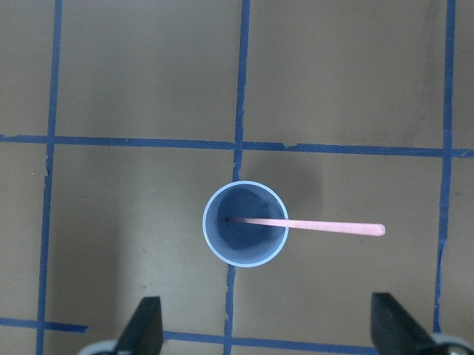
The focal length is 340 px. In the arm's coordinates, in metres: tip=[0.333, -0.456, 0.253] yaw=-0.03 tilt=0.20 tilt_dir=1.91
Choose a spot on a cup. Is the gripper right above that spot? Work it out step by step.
Cup: at (241, 244)
Going straight down, the gripper lands at: (264, 251)
Gap right in the picture ≈ -0.027 m
Gap up in the picture ≈ -0.001 m
Picture right, in the arm's axes = (cos(yaw), sin(yaw)) = (cos(-0.03), sin(-0.03)) = (1.000, -0.030)
Picture up, in the arm's axes = (-sin(yaw), cos(yaw)) = (0.030, 1.000)
Move = gap right × picture right + gap up × picture up = -0.027 × (1.000, -0.030) + (-0.001) × (0.030, 1.000) = (-0.027, 0.000) m
New position = tip + move = (0.333, -0.456) + (-0.027, 0.000) = (0.306, -0.456) m
Length of the move = √((-0.027)² + 0.000²) = 0.027 m
Lined up (within 0.02 m)? 0.027 ≥ 0.02, so no
